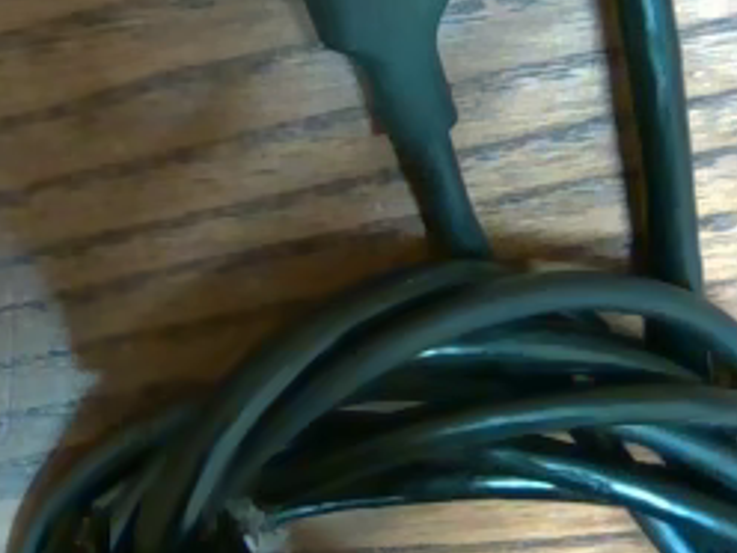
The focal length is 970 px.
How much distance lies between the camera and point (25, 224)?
3.75 inches

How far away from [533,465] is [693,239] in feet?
0.095

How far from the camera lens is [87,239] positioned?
9.8 centimetres

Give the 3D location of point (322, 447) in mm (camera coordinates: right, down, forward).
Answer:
(-5, 18, 107)

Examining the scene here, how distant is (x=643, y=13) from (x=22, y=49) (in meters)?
0.058

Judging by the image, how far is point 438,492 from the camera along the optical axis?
11.2 centimetres

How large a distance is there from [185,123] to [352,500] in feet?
0.151

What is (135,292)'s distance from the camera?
102 millimetres

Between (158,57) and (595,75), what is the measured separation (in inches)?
1.68

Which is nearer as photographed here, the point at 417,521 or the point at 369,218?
the point at 369,218

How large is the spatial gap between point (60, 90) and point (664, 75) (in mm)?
58

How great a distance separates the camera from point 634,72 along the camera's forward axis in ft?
0.324

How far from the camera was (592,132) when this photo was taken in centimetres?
10.2

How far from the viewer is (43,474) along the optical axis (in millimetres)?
112

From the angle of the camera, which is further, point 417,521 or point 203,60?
point 417,521

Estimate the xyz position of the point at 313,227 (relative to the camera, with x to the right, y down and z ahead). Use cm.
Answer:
(-0.6, -0.5, 10.2)

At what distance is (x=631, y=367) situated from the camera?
0.356 ft

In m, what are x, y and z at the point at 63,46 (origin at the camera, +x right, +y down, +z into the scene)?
(-0.029, -0.022, 0.087)

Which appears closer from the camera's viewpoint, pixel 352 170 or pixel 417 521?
pixel 352 170

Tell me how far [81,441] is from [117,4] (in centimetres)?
5.2

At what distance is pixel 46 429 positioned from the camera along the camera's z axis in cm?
10.9
